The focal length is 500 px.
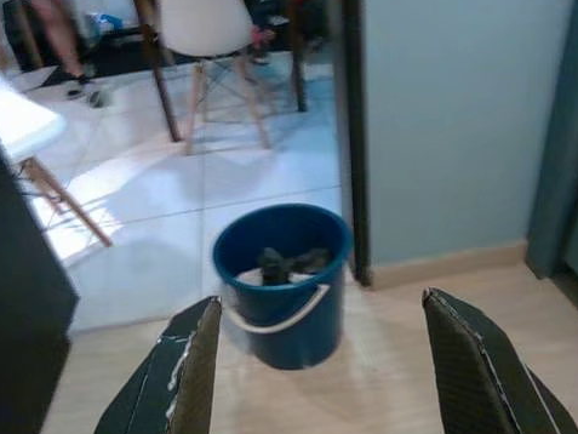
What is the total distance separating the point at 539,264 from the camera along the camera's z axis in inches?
44.92

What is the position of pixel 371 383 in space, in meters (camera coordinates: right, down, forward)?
(0.162, 0.326, 0.963)

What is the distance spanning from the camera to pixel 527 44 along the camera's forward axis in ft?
3.05

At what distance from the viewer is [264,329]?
0.97 meters

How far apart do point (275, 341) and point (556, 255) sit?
0.65 metres

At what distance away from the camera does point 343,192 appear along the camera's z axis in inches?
45.43

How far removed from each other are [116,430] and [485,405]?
5.7 centimetres

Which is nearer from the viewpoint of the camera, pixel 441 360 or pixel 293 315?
pixel 441 360

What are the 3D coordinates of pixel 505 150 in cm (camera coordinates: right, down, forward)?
(45.4, -13.8, 103.8)

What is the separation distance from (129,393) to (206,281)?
129.1 cm

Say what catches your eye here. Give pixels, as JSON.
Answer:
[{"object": "white chair", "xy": [209, 22]}]

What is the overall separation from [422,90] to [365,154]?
0.16 metres

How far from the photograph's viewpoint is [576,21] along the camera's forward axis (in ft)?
2.94

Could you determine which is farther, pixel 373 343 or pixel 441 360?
pixel 373 343

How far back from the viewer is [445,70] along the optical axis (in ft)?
3.06

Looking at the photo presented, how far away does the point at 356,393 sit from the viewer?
0.95m

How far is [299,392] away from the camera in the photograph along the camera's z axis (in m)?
0.97

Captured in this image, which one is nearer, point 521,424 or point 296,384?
point 521,424
